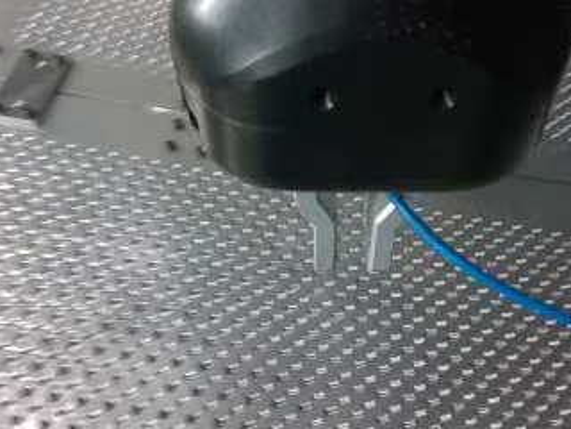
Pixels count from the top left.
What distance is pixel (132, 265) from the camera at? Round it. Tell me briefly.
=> In this image, the depth of pixel (132, 265) is roughly 47 centimeters.
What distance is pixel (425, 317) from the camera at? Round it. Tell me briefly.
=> In this image, the depth of pixel (425, 317) is roughly 46 centimeters.
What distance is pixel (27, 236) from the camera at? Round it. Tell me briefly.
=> In this image, the depth of pixel (27, 236) is roughly 48 centimeters.
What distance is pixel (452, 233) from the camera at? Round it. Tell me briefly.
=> In this image, the depth of pixel (452, 233) is roughly 52 centimeters.
